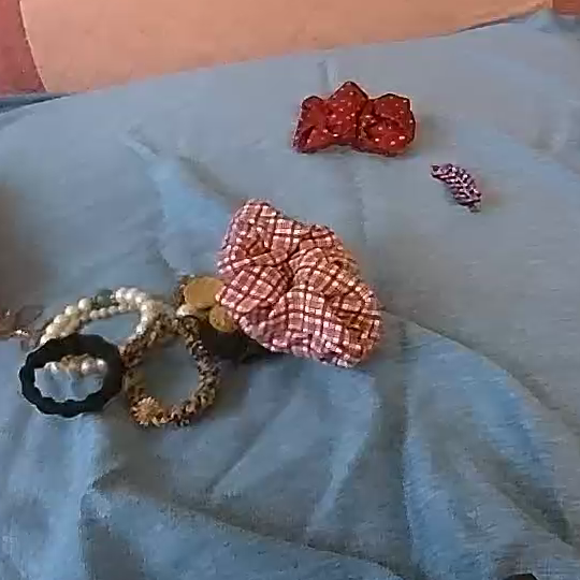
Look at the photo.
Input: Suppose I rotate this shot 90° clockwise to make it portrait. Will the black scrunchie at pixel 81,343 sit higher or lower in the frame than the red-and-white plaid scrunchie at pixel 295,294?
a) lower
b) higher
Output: b
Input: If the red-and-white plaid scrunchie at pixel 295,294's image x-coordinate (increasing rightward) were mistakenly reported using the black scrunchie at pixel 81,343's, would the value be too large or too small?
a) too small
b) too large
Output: a
